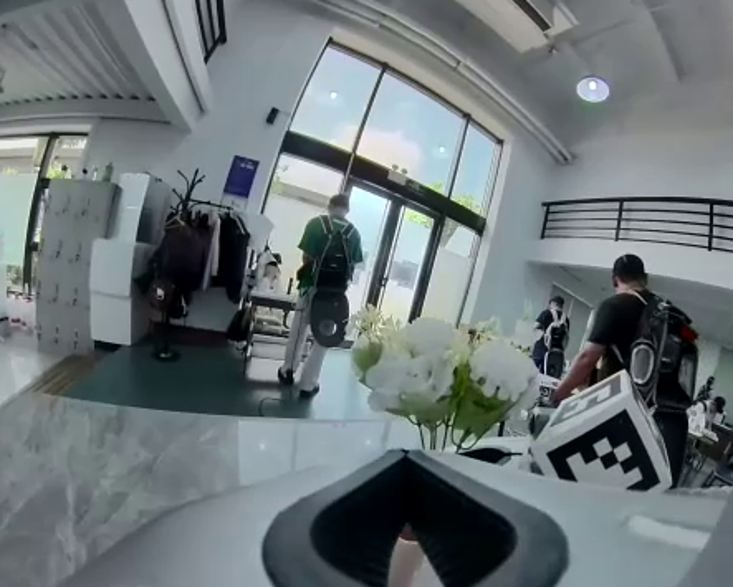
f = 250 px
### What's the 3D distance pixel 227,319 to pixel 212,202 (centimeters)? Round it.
Around 127 centimeters.

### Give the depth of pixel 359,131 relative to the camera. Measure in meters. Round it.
Around 3.18 meters.

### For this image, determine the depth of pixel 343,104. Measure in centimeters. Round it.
Around 307 centimeters.

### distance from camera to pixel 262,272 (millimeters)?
Around 2551 millimeters.

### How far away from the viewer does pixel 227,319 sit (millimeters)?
Around 2598 millimeters.

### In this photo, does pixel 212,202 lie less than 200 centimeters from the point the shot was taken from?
No.

